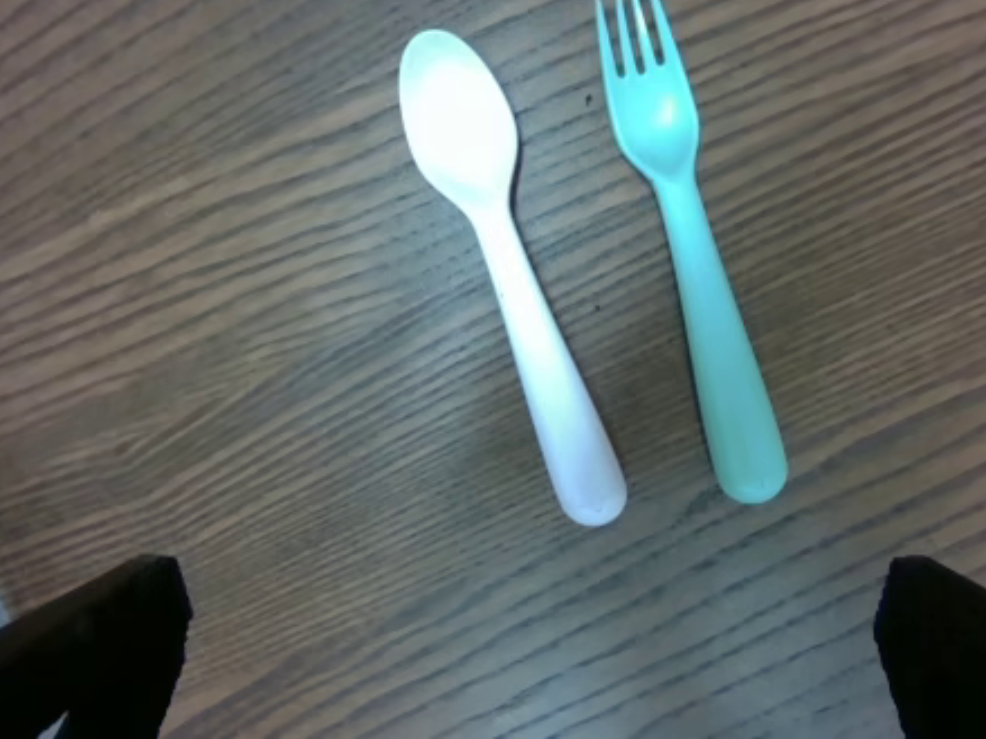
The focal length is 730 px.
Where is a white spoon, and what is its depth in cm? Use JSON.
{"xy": [461, 124], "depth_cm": 21.9}
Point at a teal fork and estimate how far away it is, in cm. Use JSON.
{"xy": [650, 90], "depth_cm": 21.7}
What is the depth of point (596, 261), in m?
0.229
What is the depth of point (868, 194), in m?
0.221
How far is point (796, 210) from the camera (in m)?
0.223
